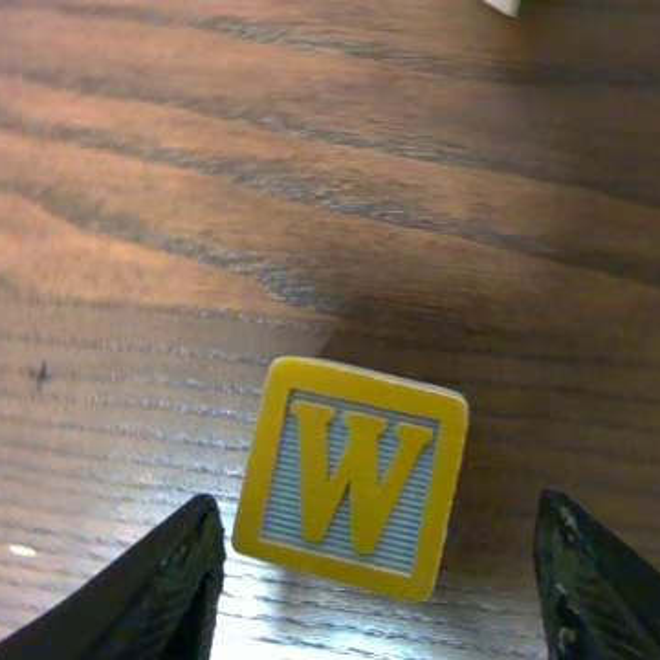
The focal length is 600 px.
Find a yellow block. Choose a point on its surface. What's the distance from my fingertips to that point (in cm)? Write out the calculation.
Where the fingertips would meet: pixel (367, 545), depth ≈ 9.5 cm
Yellow block: pixel (356, 457), depth ≈ 8.4 cm
Ahead = object depth - fingertip depth = 8.4 - 9.5 = -1.1 cm
Right of the fingertips ≈ -0.1 cm
Down from the fingertips ≈ -1.7 cm
Total distance = √(ahead² + right² + down²) = √((-1.1)² + (-0.1)² + (-1.7)²) = 2.0 cm
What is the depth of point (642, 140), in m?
0.114
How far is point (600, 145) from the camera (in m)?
0.115
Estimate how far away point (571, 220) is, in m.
0.114
